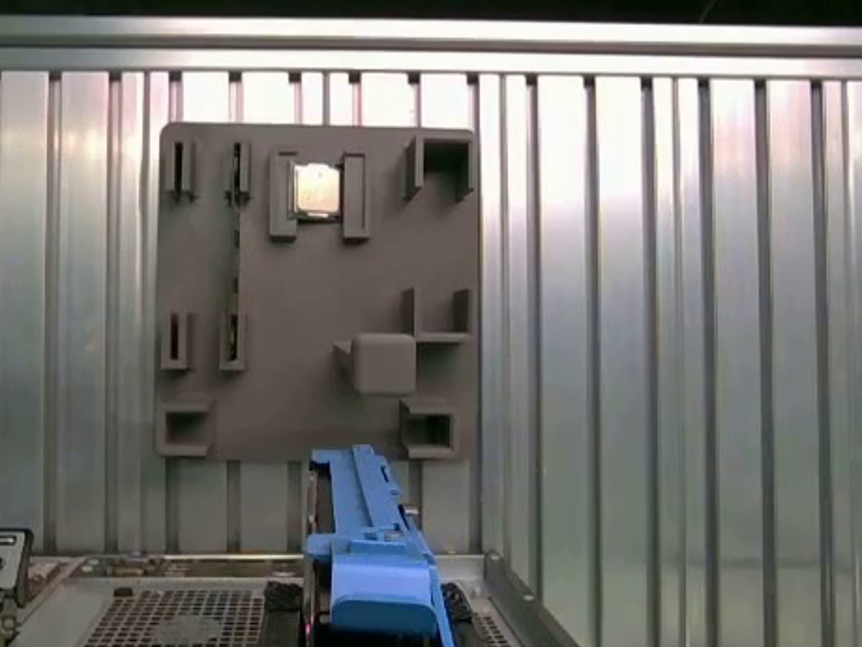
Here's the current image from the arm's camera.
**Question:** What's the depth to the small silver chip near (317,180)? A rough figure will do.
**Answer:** 47 cm, roughly.

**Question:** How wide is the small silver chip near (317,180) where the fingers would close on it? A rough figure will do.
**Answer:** 3 cm wide.

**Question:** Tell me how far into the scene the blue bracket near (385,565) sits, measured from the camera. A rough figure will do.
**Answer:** I'd say 13 cm.

